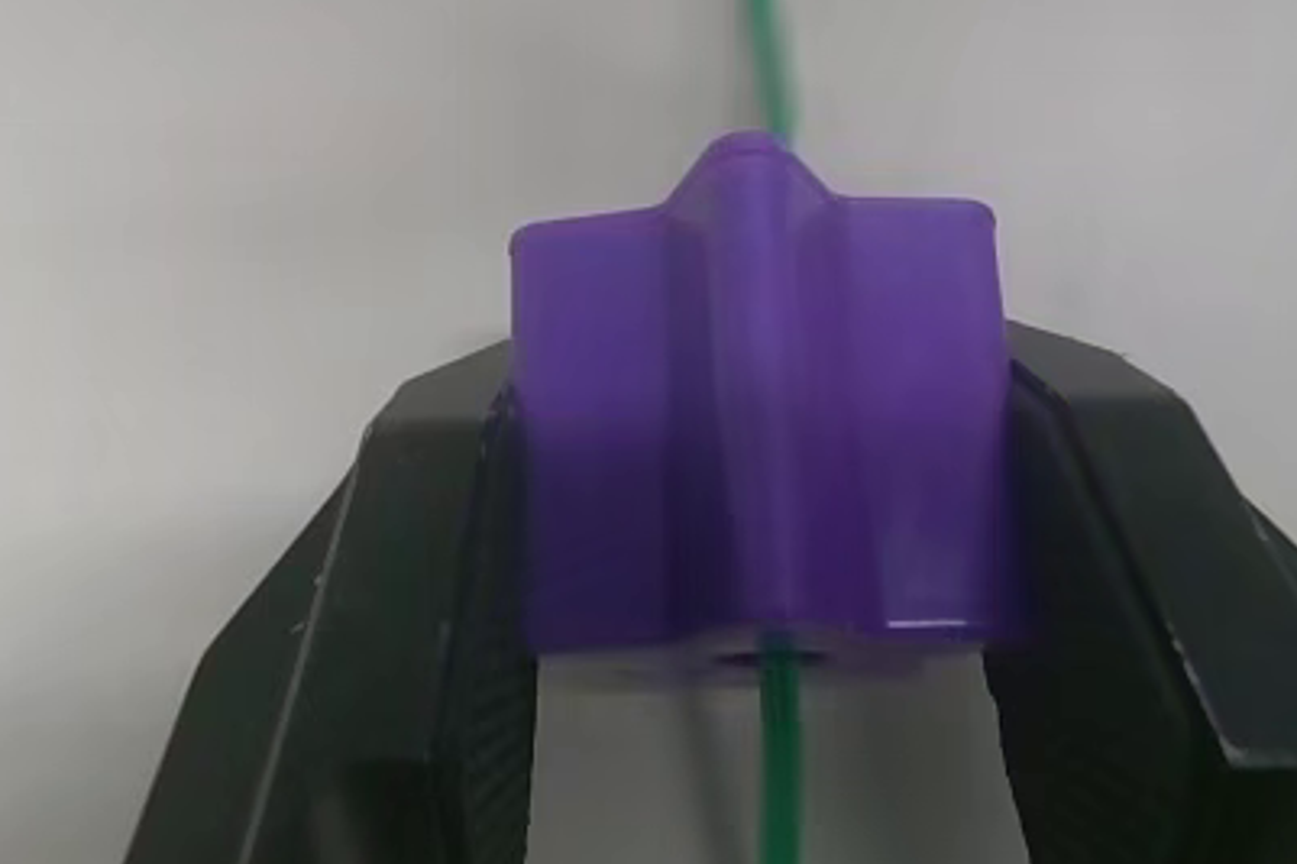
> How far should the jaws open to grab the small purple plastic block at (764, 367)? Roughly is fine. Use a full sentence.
The width of the small purple plastic block at (764, 367) is 31 millimeters.
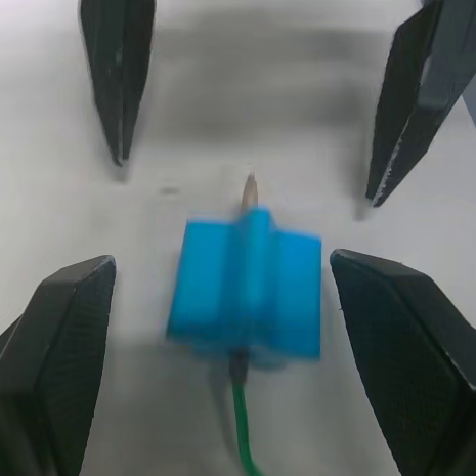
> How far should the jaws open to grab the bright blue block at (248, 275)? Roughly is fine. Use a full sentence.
The width of the bright blue block at (248, 275) is 32 millimeters.
